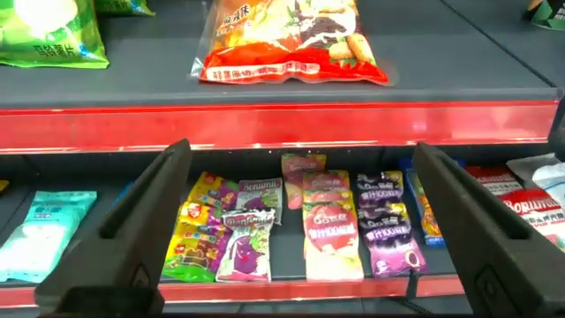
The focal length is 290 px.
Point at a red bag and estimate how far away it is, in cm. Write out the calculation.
Pixel: (291, 40)
Edges: (201, 41), (369, 42)
Size in pixels = √((369 − 201)² + (42 − 41)²) = 168 px
Real size ≈ 16.0 cm
Depth = focal length × real size ÷ size in pixels = 290 × 16.0 ÷ 168 = 27.6 cm
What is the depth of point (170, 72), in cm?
29.1
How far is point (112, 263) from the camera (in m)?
0.07
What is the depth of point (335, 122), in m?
0.26
